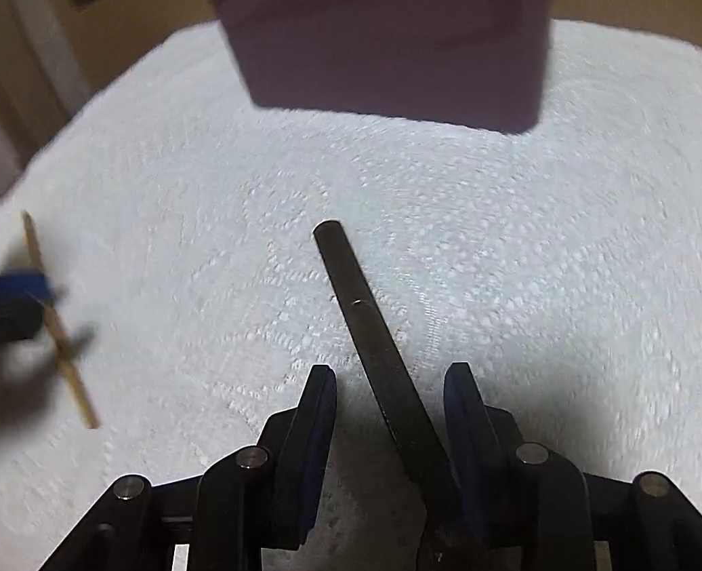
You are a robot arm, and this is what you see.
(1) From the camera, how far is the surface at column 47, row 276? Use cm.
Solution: 19.8
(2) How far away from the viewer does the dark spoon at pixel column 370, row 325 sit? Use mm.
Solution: 137
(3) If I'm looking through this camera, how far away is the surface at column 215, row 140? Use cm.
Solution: 22.9
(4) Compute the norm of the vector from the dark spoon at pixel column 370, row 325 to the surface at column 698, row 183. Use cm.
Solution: 16.7
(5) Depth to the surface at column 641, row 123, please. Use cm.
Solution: 17.0
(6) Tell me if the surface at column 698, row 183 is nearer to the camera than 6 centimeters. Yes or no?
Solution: No.
